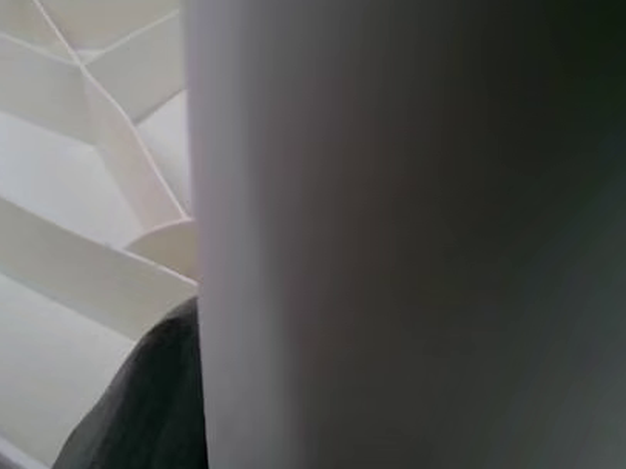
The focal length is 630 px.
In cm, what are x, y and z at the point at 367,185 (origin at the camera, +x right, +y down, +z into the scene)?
(0.5, -0.5, 5.9)

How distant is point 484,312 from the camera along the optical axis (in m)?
0.059

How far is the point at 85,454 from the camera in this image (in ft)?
0.198

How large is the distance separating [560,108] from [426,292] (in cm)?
2.0

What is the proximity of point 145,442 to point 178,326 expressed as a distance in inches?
0.56

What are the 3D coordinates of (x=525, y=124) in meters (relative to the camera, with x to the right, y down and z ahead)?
(0.018, -0.009, 0.052)

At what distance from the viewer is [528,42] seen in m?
0.050

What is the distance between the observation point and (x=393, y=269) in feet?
0.198

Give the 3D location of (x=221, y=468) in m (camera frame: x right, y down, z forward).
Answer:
(-0.009, 0.023, 0.062)

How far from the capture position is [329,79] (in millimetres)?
57

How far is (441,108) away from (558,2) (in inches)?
0.47

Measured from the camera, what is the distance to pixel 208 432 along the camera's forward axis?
0.206ft

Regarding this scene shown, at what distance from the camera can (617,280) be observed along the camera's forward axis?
0.057 m

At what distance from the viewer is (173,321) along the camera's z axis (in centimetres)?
7.2

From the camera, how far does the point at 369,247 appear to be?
0.200ft
